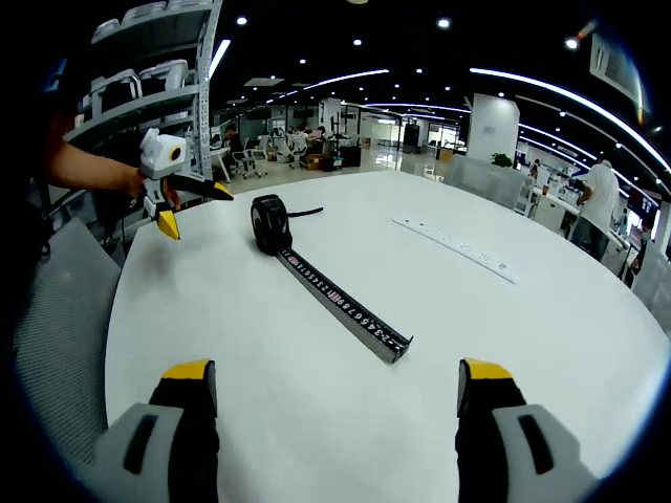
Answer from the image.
For this image, determine the depth of the point at column 299, row 214. I need it in centimeters. Roughly is fine. Answer in JSON.

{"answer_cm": 48}

Check whether the distance from the camera to the point at column 312, row 109 is below 420 centimetres. Answer in JSON.

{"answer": false}

What depth would a depth sensor at the camera report for the point at column 523, row 183 in centimeters? Roughly is fine. Answer in JSON.

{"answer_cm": 73}

How far into the scene is the point at column 384, row 119, counting from the camera in centimeters? Roughly is fine. Answer in JSON.

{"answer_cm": 511}

In terms of distance from the camera, by what margin does the point at column 506, row 225 exceed the point at column 518, row 327 in centimeters? Roughly is fine. Answer in JSON.

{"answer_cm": 32}

